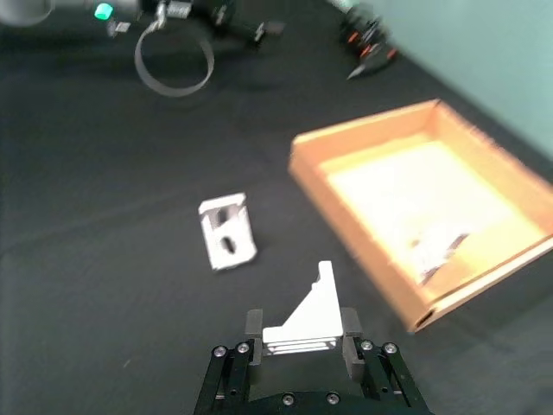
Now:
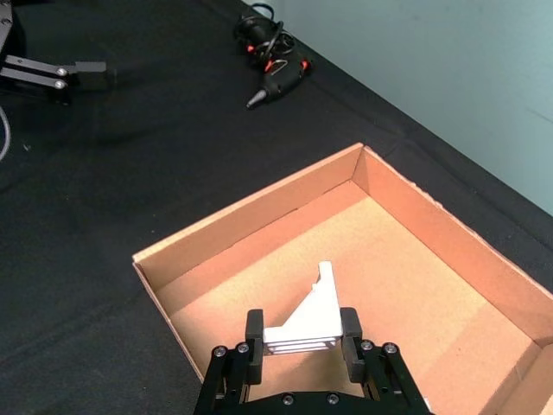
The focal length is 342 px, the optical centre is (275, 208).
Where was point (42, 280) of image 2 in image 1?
[228, 156]
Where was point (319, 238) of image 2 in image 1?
[400, 160]
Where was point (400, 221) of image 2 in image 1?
[458, 160]
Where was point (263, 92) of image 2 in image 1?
[361, 68]
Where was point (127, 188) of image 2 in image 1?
[271, 116]
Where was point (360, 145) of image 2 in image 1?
[434, 102]
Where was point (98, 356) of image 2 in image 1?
[267, 196]
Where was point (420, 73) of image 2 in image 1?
[479, 80]
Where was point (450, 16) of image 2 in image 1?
[513, 31]
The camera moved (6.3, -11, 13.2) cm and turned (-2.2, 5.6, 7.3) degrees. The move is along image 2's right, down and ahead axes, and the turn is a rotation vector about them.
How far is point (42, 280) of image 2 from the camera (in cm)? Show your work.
Match in image 1: (228, 156)
Lens distortion: small
Corrected for the turn = (228, 156) rotated by (2.2, -5.6, -7.3) degrees = (186, 150)
Shift in x = 186 − 42 = 144 px
Pixels from centre = 186 − 275 = -89 px
Depth = (focal length × move right − pixels from centre × move ahead) / shift = (342 × 6.3 − (-89) × 13.2) / 144 = (2154.6 − (-1174.8)) / 144 = 3329.4 / 144 = 23.1 cm
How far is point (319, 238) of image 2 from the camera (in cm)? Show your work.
Match in image 1: (400, 160)
Lens distortion: small
Corrected for the turn = (400, 160) rotated by (2.2, -5.6, -7.3) degrees = (356, 135)
Shift in y = 135 − 238 = -103 px
Pixels from centre = 135 − 208 = -73 px
Depth = (focal length × move down − pixels from centre × move ahead) / shift = (342 × (-11) − (-73) × 13.2) / (-103) = (-3762 − (-963.6)) / (-103) = -2798.4 / (-103) = 27.2 cm
